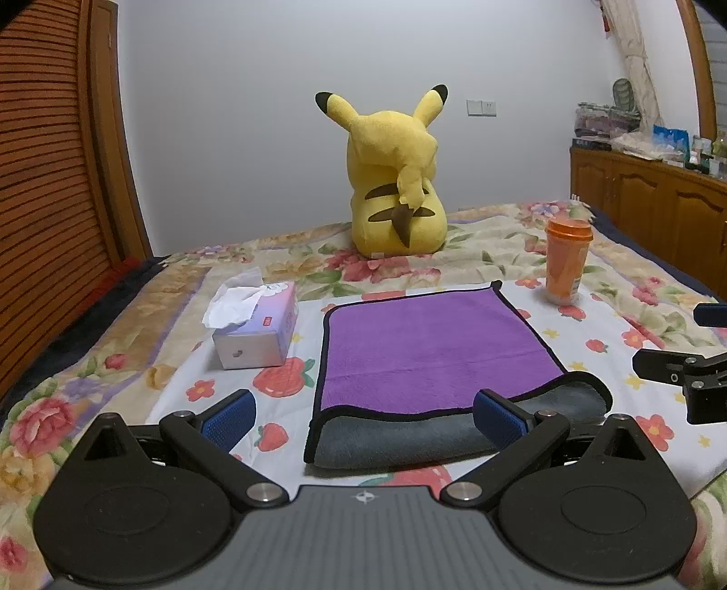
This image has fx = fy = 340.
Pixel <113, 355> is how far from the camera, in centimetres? 47.8cm
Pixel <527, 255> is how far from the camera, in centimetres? 75.1cm
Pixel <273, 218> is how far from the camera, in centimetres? 176.0cm
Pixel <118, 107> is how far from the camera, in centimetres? 124.6cm
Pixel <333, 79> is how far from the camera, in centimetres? 142.0cm
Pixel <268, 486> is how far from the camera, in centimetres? 6.1cm
